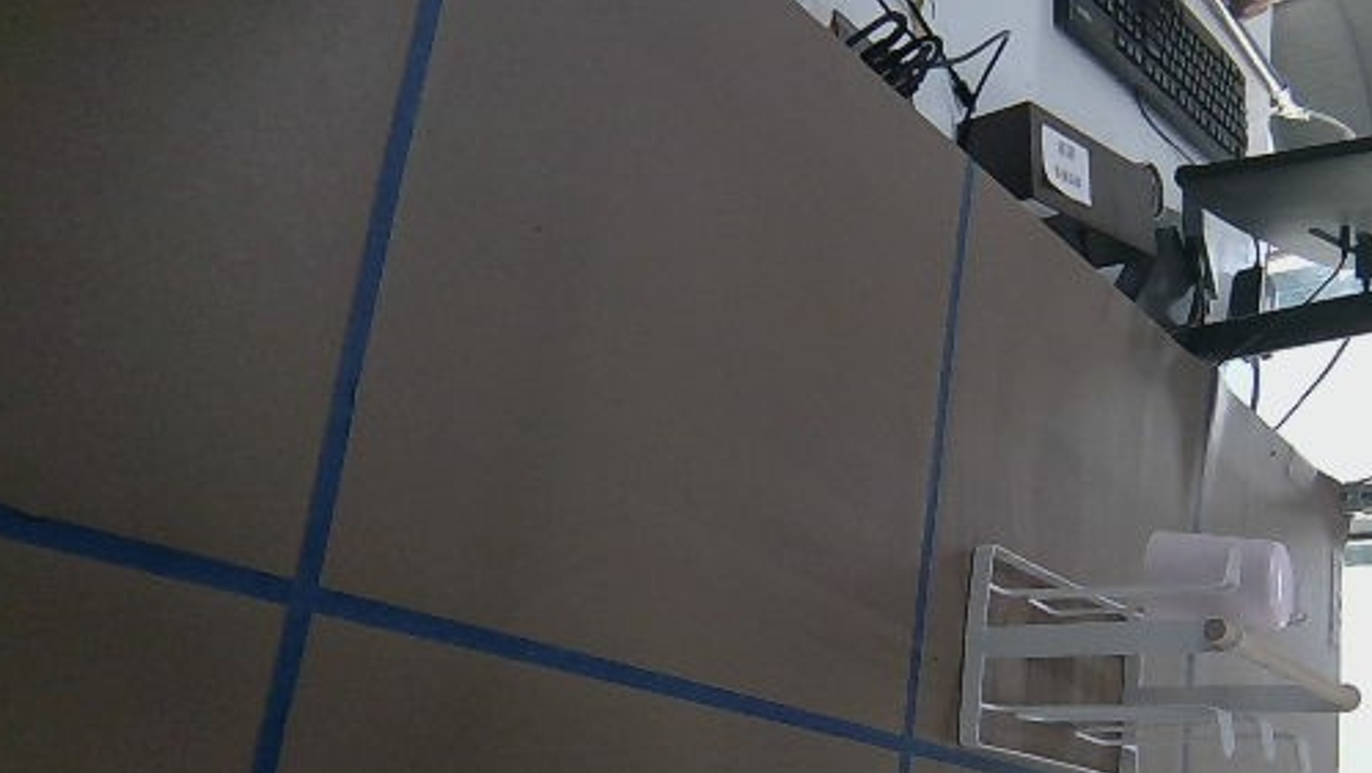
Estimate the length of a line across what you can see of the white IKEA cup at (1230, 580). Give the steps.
Physical span ≈ 9.4 cm
Endpoints: (1146, 573), (1294, 587)
Apparent span = √((1294 − 1146)² + (587 − 573)²) = 149 px
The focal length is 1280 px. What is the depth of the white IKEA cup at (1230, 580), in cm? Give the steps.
Distance from the camera = focal length × physical span ÷ apparent span = 1280 × 9.4 ÷ 149 = 80.8 cm
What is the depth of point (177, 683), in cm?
43.8
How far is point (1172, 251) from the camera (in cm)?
128.1
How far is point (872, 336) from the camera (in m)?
0.77
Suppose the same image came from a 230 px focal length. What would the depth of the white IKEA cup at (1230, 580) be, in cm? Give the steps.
Distance from the camera = focal length × physical span ÷ apparent span = 230 × 9.4 ÷ 149 = 14.5 cm
